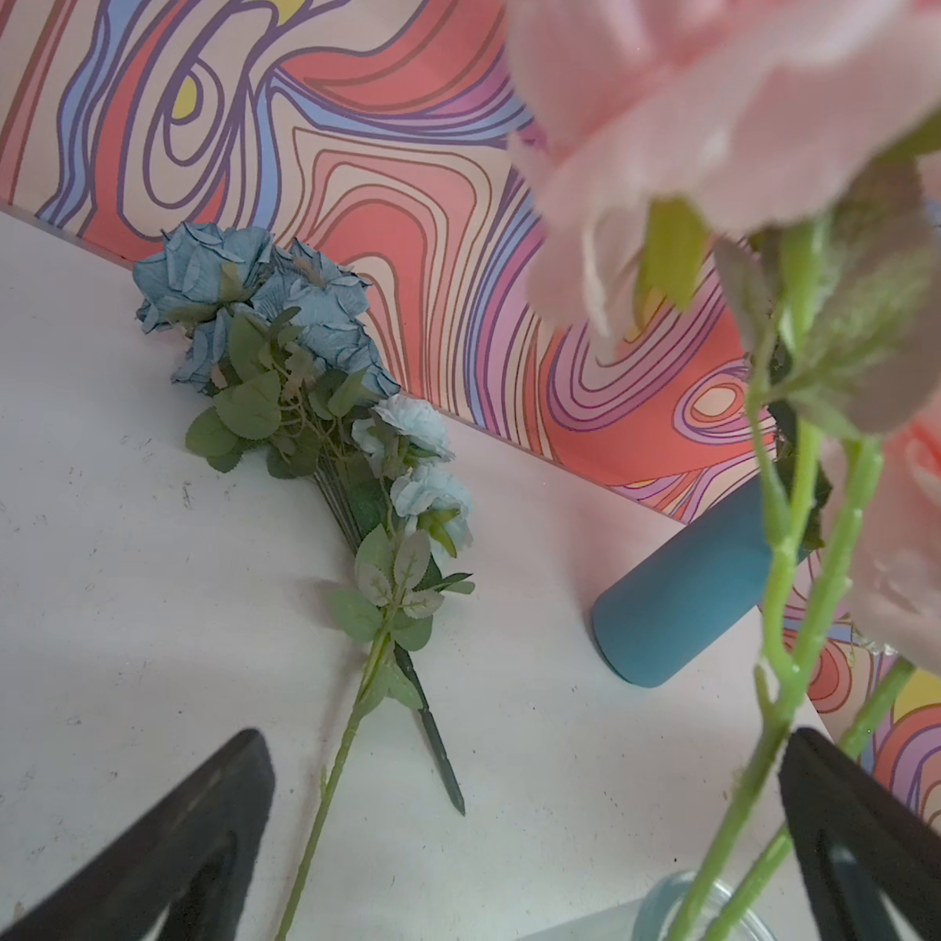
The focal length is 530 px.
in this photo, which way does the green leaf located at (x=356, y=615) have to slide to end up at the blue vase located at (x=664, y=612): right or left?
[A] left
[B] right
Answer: [B] right
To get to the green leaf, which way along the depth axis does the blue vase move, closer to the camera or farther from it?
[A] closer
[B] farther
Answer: [A] closer
